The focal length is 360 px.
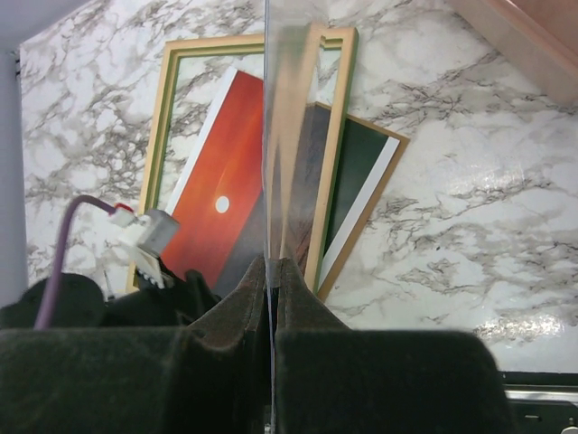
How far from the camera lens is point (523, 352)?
0.394m

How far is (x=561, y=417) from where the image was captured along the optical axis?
0.375 metres

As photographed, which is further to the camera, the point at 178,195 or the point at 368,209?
the point at 178,195

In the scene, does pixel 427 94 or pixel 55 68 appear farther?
pixel 55 68

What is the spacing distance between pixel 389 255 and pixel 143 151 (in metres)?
0.465

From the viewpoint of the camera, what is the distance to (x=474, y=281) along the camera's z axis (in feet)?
1.366

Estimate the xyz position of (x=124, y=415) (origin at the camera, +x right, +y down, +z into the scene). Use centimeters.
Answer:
(-1.4, 1.6, 2.9)

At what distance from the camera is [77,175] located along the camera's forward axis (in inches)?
27.83

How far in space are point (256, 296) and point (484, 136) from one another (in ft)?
1.371

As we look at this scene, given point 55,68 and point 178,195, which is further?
point 55,68

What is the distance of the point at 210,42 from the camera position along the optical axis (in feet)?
1.898

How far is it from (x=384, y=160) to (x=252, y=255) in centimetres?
23.4

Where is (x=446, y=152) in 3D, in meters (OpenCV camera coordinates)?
(0.191, -0.082, 0.435)

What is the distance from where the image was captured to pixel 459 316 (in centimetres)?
42.2

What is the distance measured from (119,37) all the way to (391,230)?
24.73 inches

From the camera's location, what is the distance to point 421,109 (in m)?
0.449

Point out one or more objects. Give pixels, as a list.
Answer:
- clear sheet [287,136]

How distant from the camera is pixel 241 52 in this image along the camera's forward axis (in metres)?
0.562
